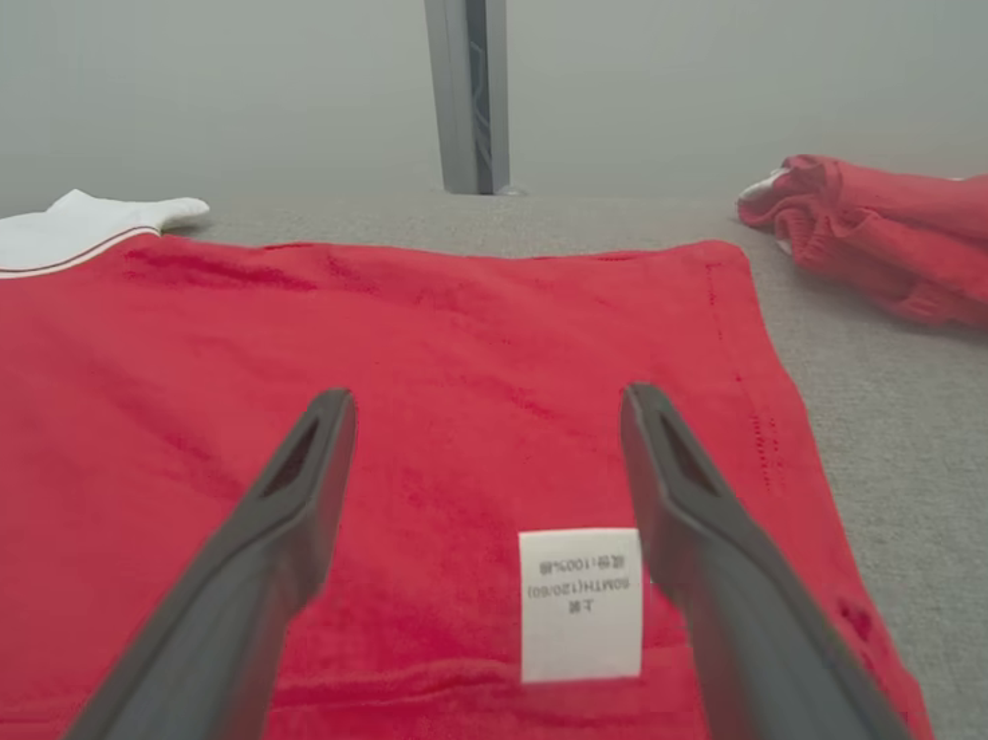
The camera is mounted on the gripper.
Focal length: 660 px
The label has a width of 1.0 in.
The label sits 5.6 in from the camera.
